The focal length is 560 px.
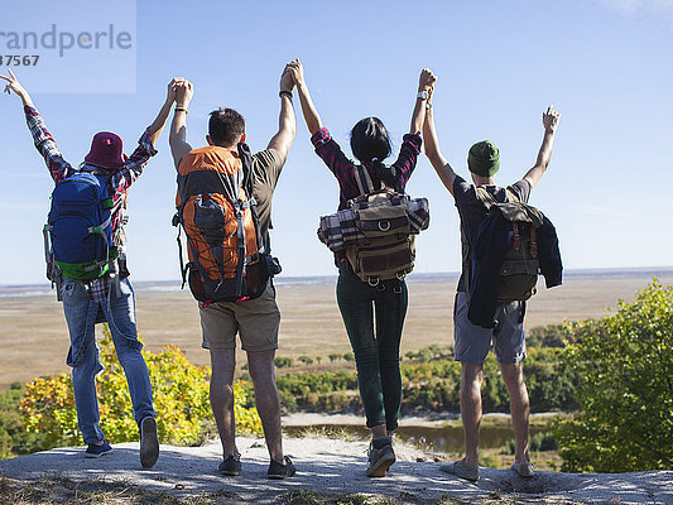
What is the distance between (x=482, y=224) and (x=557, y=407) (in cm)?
5738

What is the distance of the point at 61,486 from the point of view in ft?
12.5

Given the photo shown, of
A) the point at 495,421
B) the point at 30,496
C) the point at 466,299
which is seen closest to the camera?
the point at 30,496

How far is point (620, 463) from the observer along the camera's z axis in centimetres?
1451

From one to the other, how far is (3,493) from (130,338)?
50.0 inches

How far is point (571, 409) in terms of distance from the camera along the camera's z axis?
57020mm

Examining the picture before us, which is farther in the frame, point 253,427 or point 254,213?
point 253,427

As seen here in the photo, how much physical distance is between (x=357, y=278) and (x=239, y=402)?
1004cm

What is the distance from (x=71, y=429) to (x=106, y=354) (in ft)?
5.51

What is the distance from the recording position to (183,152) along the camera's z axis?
4.18m

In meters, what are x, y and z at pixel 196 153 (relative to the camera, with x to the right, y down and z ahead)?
(-0.97, -0.69, 3.88)

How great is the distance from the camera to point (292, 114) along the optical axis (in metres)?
4.45

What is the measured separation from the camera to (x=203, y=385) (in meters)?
13.0

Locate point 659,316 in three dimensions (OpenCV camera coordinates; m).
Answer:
(8.38, 1.65, 14.79)

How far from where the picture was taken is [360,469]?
4.89 meters

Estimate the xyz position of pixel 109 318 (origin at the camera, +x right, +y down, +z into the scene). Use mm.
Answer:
(-1735, 506, 4261)

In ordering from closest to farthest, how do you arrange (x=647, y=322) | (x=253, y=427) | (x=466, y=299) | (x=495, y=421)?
(x=466, y=299)
(x=253, y=427)
(x=647, y=322)
(x=495, y=421)

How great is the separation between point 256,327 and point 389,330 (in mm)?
967

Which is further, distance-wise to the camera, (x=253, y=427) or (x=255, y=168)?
(x=253, y=427)

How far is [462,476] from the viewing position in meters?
4.59

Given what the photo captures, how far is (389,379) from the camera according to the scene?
168 inches

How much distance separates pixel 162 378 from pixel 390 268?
9.83m

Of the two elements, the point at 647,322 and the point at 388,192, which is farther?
the point at 647,322
